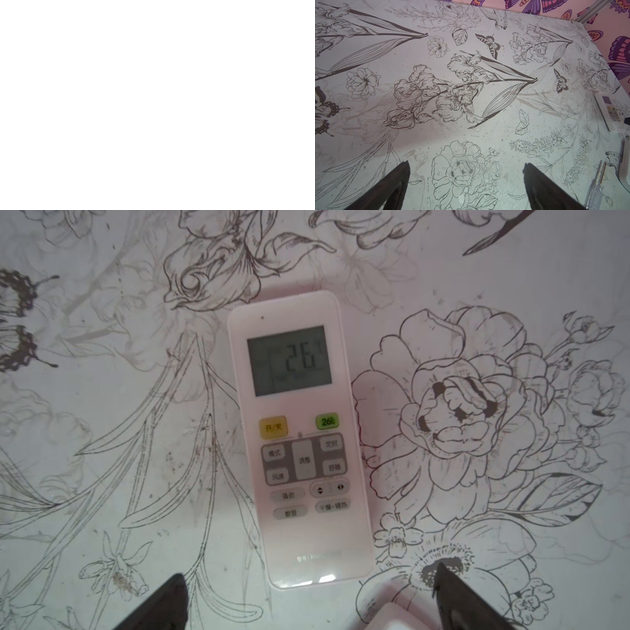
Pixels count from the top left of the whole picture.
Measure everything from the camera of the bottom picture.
<question>How far should the fingers shift up or down, in the wrist frame, to be in line with the face-up remote control seen at (299, 437)?
A) 0.029 m up
B) 0.029 m down</question>
<answer>A</answer>
<question>how much left or right till im lined up with the face-up remote control seen at (299, 437)
[metres]</question>
<answer>0.004 m to the left</answer>
<question>What's the remaining forward stroke to the face-up remote control seen at (299, 437)?
A) 0.055 m
B) 0.037 m
C) 0.025 m</question>
<answer>A</answer>
